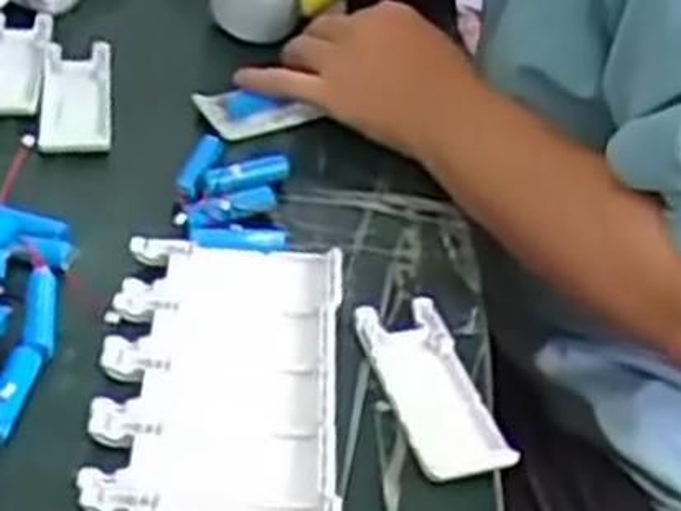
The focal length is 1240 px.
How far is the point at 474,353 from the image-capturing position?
1.962 feet

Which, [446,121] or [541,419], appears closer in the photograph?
[446,121]

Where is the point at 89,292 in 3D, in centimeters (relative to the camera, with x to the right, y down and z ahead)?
(-12.4, 1.8, 61.1)

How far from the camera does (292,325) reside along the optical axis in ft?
1.97

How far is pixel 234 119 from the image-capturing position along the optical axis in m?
0.73

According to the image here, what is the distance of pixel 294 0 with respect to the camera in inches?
30.34

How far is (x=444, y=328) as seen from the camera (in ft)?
1.95

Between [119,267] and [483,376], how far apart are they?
18.7cm

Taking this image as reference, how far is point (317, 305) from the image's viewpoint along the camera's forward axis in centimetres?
60.9

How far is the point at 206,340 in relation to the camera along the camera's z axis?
0.59m

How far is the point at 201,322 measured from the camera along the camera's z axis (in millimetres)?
595

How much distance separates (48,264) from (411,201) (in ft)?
0.65

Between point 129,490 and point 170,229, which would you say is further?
point 170,229

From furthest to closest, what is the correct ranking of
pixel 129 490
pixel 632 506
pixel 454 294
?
1. pixel 632 506
2. pixel 454 294
3. pixel 129 490

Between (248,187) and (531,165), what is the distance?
151 mm

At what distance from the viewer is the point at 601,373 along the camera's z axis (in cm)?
74.8

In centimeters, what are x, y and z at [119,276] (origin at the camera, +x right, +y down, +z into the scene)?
(-11.0, 1.0, 61.4)

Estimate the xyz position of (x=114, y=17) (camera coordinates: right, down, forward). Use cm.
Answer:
(-14.8, -15.6, 80.7)

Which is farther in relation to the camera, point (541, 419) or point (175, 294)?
point (541, 419)

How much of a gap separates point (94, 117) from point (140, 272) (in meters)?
0.15

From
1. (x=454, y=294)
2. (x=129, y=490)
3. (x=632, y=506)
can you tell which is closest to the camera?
(x=129, y=490)

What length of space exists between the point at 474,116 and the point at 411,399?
0.18 metres

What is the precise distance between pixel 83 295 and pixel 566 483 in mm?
318
